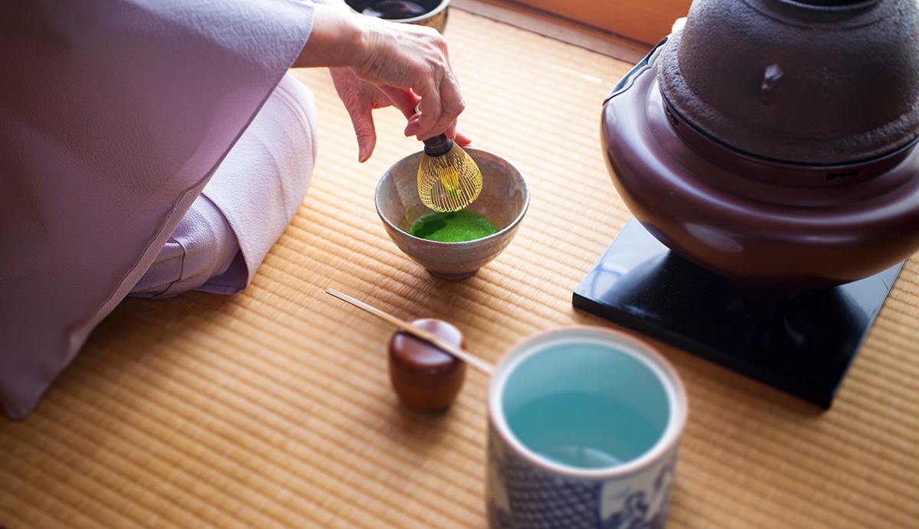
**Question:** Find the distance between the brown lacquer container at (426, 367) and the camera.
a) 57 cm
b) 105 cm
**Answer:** b

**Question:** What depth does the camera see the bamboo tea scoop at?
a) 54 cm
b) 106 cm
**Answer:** b

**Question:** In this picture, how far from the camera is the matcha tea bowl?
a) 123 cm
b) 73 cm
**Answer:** a

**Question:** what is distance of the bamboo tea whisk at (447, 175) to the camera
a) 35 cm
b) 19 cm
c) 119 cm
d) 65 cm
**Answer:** c

